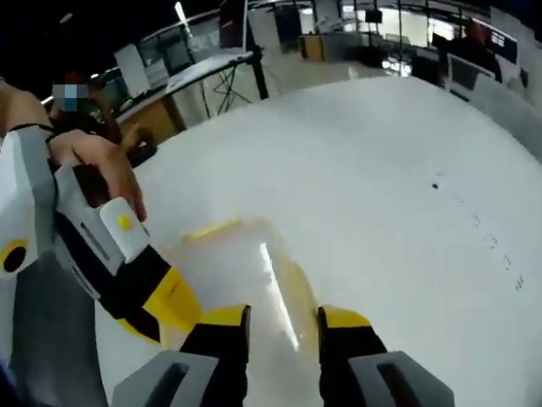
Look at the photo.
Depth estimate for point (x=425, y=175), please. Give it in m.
Around 0.252 m.
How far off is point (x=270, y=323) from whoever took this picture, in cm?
Around 17.4 cm.
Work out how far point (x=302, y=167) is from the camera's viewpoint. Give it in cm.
Around 31.1 cm.
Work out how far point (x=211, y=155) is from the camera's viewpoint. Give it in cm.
Around 39.3 cm.
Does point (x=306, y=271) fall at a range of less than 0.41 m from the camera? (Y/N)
Y.
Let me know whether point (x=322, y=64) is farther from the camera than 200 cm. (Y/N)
Y.
